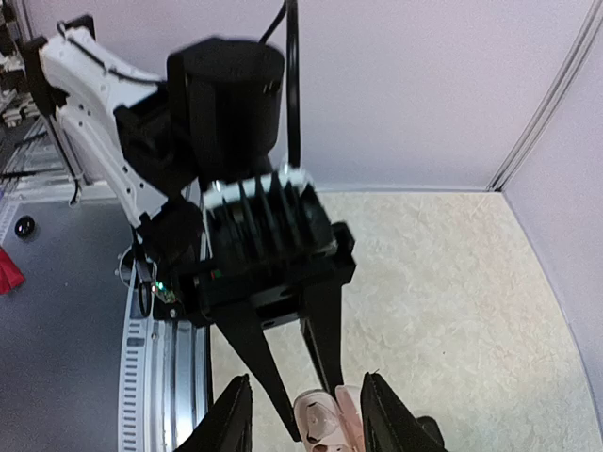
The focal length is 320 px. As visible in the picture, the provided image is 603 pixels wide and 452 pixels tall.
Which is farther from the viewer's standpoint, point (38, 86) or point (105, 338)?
point (105, 338)

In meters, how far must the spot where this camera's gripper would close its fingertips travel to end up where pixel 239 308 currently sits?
0.064

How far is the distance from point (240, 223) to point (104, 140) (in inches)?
13.95

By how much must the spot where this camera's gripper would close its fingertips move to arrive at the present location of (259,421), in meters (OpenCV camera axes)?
(-0.060, 0.212, 0.282)

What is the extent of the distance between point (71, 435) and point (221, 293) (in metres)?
0.427

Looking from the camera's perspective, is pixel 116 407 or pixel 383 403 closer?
pixel 383 403

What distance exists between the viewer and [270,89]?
0.522ft

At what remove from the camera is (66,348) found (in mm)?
381

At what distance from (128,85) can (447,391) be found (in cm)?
57.1

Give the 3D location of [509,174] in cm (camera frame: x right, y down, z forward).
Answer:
(54.5, -13.2, 72.3)

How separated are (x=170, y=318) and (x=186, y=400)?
4.94 inches

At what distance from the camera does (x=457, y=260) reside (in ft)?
1.900

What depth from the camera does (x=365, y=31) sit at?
0.436 meters

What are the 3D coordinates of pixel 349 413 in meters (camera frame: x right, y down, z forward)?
(0.020, 0.081, 0.121)

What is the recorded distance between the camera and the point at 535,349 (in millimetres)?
471

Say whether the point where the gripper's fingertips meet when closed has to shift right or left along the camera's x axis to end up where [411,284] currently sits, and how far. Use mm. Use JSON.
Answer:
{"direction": "right", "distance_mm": 188}

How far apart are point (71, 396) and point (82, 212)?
0.355 meters

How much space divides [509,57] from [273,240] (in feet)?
2.137

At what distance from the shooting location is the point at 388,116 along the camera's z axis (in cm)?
57.5

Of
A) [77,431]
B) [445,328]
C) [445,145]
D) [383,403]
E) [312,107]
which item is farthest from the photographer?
[445,145]

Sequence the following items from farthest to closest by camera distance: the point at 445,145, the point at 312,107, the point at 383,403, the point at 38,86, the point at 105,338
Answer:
the point at 445,145
the point at 312,107
the point at 105,338
the point at 38,86
the point at 383,403

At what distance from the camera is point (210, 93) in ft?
0.494

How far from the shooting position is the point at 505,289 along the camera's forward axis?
0.549 m

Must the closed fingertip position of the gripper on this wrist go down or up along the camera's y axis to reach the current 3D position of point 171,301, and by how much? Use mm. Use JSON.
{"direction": "down", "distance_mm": 61}

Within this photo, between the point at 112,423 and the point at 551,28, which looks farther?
the point at 551,28

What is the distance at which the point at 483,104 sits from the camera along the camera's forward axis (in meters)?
0.568

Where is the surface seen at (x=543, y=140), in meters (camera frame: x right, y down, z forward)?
(0.571, -0.200, 0.599)
